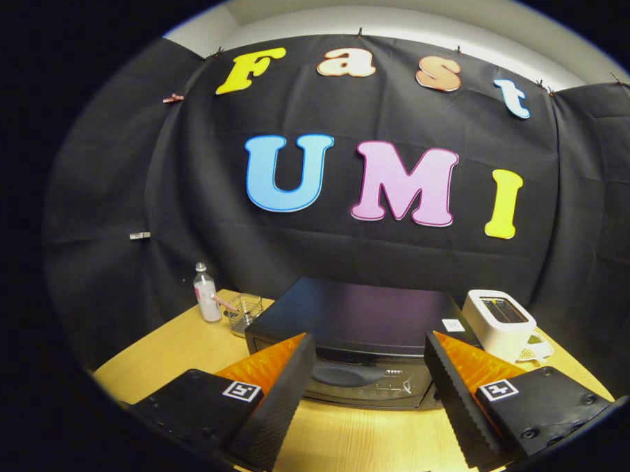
Q1. How far is the black toaster oven @ (357, 325) from me, looking through this camera in centimeters? Round it. Return JSON.
A1. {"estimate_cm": 29}

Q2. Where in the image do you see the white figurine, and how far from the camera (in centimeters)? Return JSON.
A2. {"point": null, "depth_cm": null}

Q3. How far away from the viewer does point (403, 193) sit in centimeters? Round it. Return JSON.
A3. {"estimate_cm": 70}

